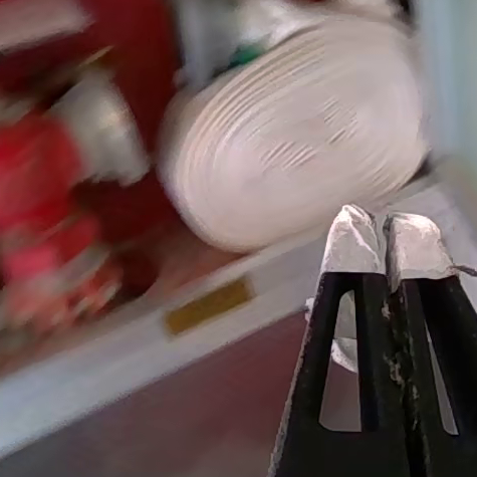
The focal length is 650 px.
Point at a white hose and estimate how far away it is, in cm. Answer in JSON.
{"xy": [295, 138], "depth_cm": 61.1}
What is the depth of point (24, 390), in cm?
57.2
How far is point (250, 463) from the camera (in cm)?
77.3
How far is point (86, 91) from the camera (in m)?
0.530
